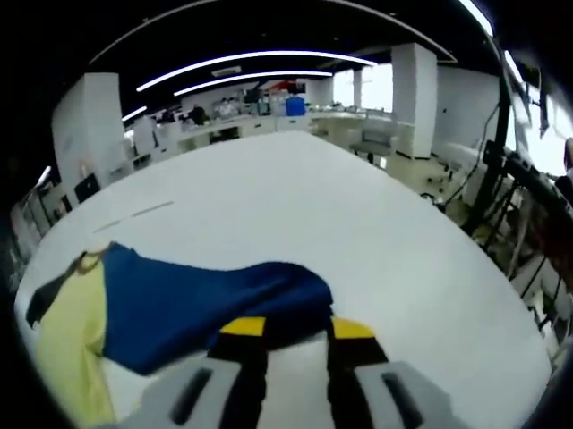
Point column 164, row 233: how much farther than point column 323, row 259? 5.6 cm
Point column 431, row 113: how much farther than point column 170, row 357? 246.4 cm
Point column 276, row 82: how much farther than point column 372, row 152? 326.9 cm
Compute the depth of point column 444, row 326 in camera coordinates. 10.8 cm
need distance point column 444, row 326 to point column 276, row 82 739.3 cm
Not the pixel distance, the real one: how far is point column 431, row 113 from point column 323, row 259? 448.6 cm
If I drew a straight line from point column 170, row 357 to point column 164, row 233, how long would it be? 20.0 cm
